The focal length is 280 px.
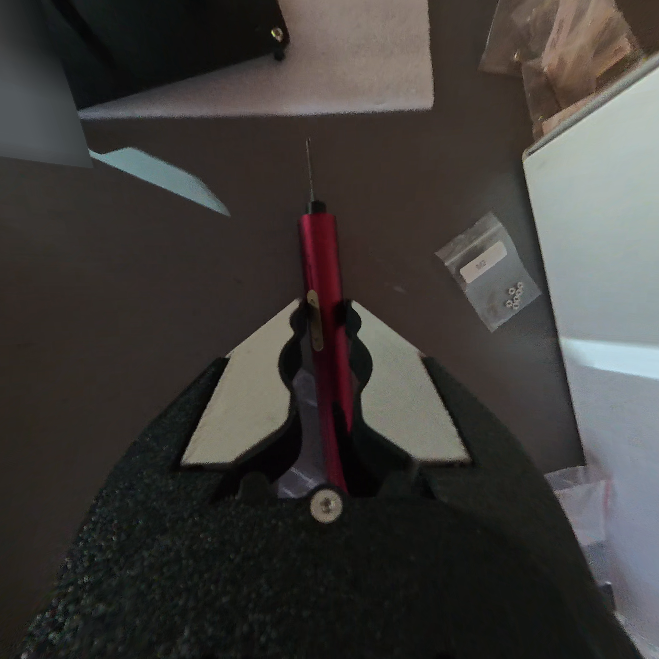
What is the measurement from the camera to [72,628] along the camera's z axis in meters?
0.039

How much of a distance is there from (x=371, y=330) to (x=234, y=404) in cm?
5.7

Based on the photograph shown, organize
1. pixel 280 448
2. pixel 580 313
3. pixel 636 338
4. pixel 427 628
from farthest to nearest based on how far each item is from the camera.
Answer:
pixel 580 313 → pixel 636 338 → pixel 280 448 → pixel 427 628

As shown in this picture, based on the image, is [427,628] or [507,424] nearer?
[427,628]

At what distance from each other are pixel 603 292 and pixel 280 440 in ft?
0.576

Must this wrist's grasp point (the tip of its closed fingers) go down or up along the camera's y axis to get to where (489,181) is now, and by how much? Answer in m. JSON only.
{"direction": "up", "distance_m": 0.074}

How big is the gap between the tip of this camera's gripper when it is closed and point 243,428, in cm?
9.4

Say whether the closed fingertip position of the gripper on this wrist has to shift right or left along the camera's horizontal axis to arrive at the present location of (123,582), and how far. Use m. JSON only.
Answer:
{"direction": "left", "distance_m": 0.031}

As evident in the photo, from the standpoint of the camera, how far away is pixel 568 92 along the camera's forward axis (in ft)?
0.532

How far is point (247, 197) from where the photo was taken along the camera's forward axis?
0.153 meters

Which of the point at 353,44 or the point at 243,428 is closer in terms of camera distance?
the point at 243,428

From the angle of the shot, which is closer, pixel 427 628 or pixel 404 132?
pixel 427 628

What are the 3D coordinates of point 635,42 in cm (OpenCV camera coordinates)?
(18.6, -17.4, 16.8)

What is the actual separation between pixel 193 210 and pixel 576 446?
0.277m

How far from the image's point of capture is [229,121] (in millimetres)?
150

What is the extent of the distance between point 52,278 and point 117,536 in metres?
0.157

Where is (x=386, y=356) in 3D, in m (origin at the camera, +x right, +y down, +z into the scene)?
(0.020, 0.009, 0.094)

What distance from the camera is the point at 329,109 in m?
0.152

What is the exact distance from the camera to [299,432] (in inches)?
2.99

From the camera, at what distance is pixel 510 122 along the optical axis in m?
0.165

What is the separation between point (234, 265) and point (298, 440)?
0.113m

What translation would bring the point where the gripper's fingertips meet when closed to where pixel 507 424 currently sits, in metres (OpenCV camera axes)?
(0.114, 0.075, 0.024)

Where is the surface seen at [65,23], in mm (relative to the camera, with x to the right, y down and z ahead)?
(-124, -144, 130)

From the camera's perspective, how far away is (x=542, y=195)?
0.519ft

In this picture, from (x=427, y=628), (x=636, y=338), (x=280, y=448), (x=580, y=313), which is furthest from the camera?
(x=580, y=313)

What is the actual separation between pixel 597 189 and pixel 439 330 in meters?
0.097

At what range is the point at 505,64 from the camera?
0.529ft
